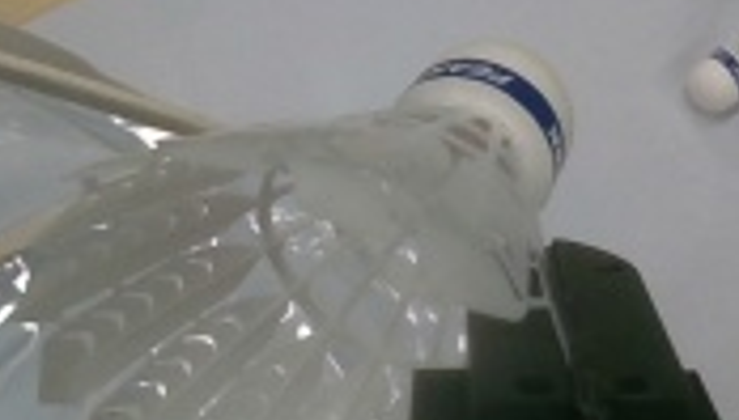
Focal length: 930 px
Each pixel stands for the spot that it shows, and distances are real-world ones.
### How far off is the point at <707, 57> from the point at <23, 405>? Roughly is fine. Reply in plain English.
Straight-line distance, the point at <23, 405> to the point at <707, 57>: 34 centimetres.

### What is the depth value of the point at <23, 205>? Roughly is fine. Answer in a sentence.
The point at <23, 205> lies at roughly 39 centimetres from the camera.

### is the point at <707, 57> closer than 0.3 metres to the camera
No.

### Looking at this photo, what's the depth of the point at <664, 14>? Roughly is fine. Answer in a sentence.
Measured from the camera, the point at <664, 14> is 45 centimetres away.

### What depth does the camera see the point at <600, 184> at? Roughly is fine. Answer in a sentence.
The z-distance from the camera to the point at <600, 184> is 41 centimetres.

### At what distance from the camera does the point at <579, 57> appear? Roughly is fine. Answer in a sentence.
In camera coordinates, the point at <579, 57> has a depth of 44 centimetres.

